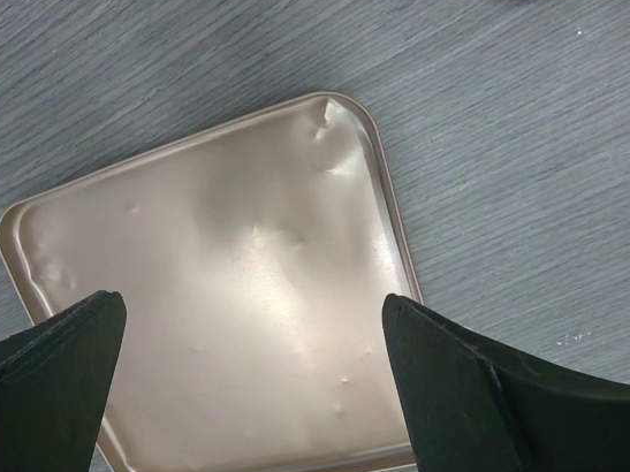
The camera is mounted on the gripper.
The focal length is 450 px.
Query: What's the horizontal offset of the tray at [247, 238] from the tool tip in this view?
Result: 0.3 centimeters to the left
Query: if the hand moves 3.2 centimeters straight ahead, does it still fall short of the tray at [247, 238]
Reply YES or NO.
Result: YES
